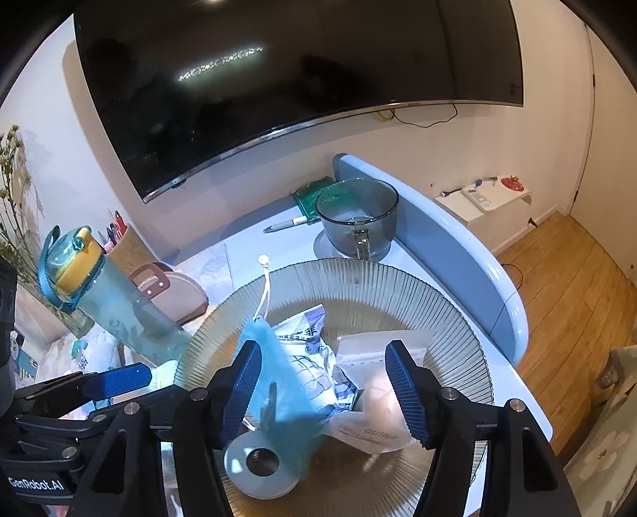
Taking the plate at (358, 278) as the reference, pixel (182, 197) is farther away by 5.4 inches.
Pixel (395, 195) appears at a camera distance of 11.1 inches.
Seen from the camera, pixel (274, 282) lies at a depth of 10.0 inches.
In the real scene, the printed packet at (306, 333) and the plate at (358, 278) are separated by 3.2 inches, point to point.
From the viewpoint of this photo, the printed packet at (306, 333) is 9.1 inches away.
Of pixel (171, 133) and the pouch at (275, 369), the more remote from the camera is pixel (171, 133).
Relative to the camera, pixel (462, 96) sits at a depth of 13.2 inches.
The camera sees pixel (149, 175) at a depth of 10.3 inches.
